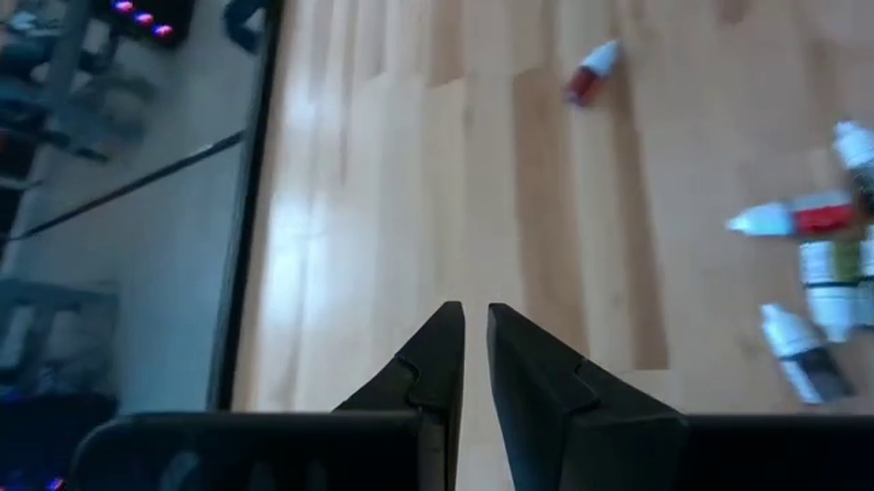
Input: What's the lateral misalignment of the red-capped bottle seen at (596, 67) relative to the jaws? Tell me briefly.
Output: Roughly 9.4 cm right for the red-capped bottle seen at (596, 67).
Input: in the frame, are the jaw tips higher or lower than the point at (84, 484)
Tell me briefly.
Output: The jaw tips are higher in the frame.
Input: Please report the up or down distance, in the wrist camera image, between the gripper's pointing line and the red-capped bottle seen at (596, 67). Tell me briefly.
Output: Go 7.0 cm up.
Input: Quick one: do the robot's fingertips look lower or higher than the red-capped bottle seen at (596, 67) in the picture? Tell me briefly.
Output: The robot's fingertips are lower in the picture.
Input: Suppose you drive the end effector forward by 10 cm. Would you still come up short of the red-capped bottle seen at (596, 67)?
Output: yes
